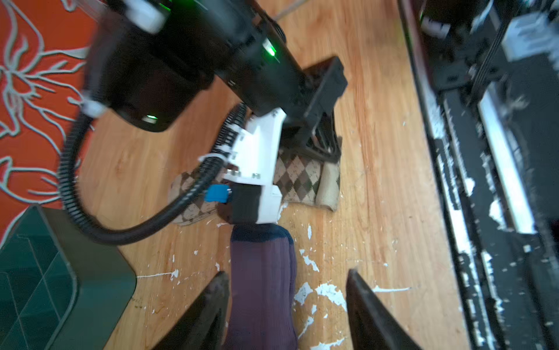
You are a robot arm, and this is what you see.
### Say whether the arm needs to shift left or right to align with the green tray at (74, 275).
left

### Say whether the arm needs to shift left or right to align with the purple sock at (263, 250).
left

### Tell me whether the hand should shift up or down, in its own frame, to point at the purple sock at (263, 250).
down

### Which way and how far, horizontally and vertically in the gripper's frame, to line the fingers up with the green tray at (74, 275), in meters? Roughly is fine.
left: 0.26m, then down: 0.14m

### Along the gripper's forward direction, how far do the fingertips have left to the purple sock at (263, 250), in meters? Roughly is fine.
~0.11m

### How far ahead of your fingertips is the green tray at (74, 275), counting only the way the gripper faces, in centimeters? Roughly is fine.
~11cm

